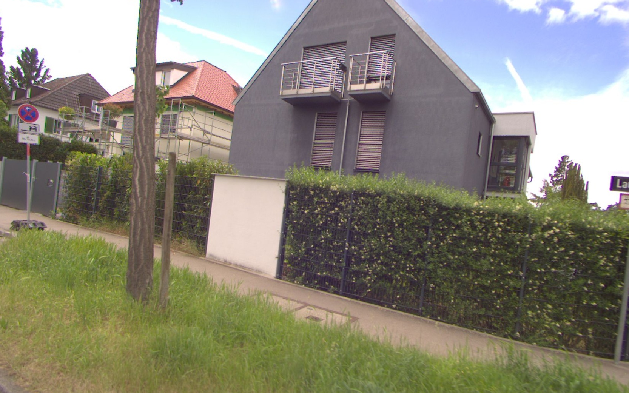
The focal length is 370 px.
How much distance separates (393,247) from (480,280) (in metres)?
1.33

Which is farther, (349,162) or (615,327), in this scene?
(349,162)

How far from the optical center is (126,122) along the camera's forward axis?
24684mm

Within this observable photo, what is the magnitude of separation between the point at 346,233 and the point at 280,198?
4.75ft

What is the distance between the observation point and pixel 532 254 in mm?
5084

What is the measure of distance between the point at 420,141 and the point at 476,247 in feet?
27.9

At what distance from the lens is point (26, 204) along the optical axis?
503 inches

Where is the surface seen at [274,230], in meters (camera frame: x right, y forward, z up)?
(-0.74, 6.94, -0.60)

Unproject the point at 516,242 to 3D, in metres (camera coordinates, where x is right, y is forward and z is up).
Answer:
(2.83, 5.11, -0.63)

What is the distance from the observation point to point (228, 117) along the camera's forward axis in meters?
26.7

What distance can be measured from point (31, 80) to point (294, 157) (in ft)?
129

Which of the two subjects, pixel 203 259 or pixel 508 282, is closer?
pixel 508 282

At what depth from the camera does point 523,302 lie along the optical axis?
503 cm

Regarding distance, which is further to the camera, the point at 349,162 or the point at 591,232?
the point at 349,162

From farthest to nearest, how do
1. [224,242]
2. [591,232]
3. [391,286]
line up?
[224,242]
[391,286]
[591,232]

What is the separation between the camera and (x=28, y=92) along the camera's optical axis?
121ft

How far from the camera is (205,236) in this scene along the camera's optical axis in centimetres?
813

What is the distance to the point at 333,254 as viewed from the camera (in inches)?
263

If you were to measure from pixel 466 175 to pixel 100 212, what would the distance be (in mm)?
11376

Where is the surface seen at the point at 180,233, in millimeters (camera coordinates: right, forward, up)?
(-2958, 8314, -789)

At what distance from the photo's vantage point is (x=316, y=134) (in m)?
15.8

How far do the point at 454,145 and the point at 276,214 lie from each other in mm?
8073

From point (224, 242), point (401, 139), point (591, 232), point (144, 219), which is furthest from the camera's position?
point (401, 139)
